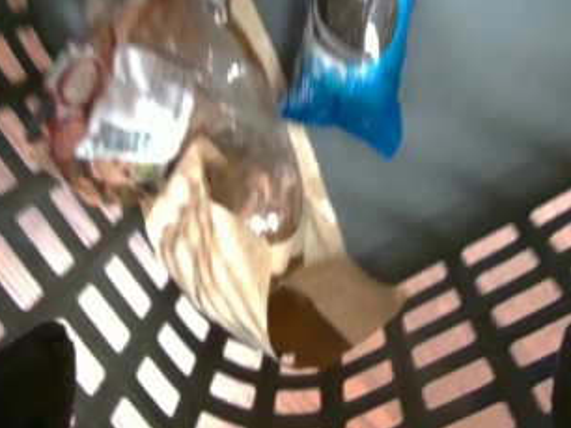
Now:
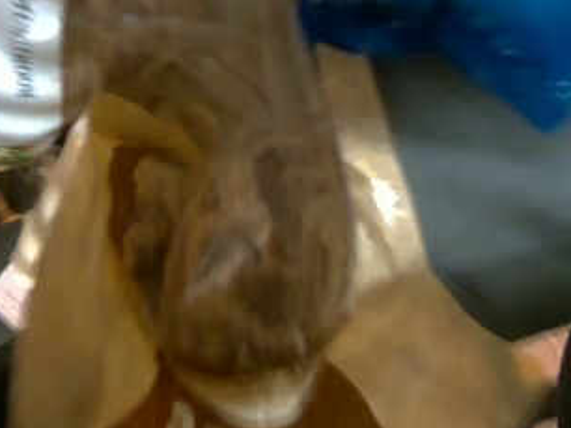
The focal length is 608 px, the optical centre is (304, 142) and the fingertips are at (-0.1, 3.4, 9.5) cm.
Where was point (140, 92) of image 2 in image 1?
[214, 137]
